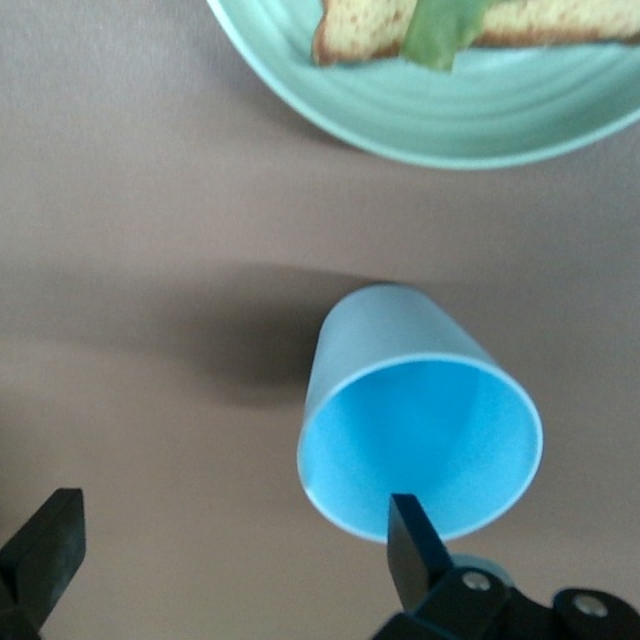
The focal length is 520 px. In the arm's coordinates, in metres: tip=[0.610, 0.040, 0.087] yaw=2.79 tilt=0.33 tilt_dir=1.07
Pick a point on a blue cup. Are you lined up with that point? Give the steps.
Blue cup: pixel (412, 412)
Where the gripper would land: (257, 376)
Gap right in the image ≈ 0.071 m
Gap up in the image ≈ -0.006 m
Image right, in the arm's axes = (cos(yaw), sin(yaw)) = (cos(2.79), sin(2.79)) = (-0.939, 0.344)
Image up, in the arm's axes = (-sin(yaw), cos(yaw)) = (-0.344, -0.939)
Move = gap right · image right + gap up · image up = 0.071 · (-0.939, 0.344) + (-0.006) · (-0.344, -0.939) = (-0.065, 0.030) m
New position = tip + move = (0.610, 0.040) + (-0.065, 0.030) = (0.545, 0.070) m
Length of the move = √((-0.065)² + 0.030²) = 0.072 m
Lined up (within 0.02 m)? 0.072 ≥ 0.02, so no
